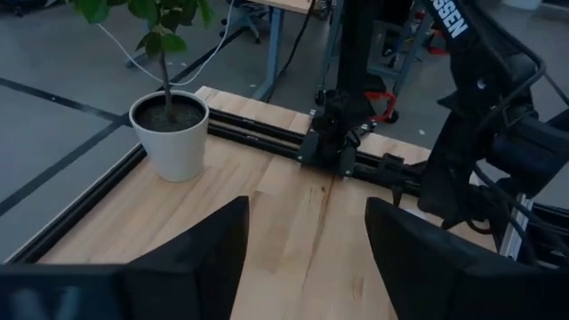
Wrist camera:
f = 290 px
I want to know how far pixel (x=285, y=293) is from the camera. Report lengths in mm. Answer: 439
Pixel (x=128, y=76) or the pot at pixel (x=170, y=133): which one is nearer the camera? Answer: pot at pixel (x=170, y=133)
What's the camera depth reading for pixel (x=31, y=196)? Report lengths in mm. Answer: 1442
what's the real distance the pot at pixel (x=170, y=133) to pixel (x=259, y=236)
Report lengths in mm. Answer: 229
